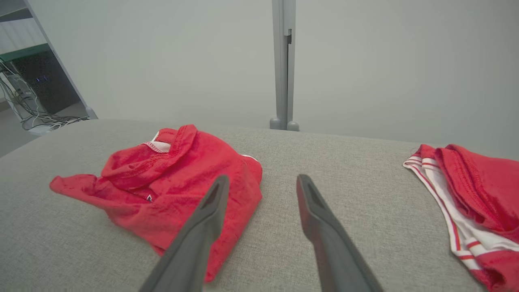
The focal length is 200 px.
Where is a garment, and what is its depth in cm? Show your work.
Position in the image: (148, 190)
Edge pixels: (132, 231), (194, 127)
Apparent span = sqrt((194 - 132)^2 + (231 - 127)^2) = 121 px
Physical span: about 12.2 cm
Depth = focal length * physical span / apparent span = 200 * 12.2 / 121 = 20.2 cm
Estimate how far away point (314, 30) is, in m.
0.511
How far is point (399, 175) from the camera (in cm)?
26.3
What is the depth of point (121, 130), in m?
0.439
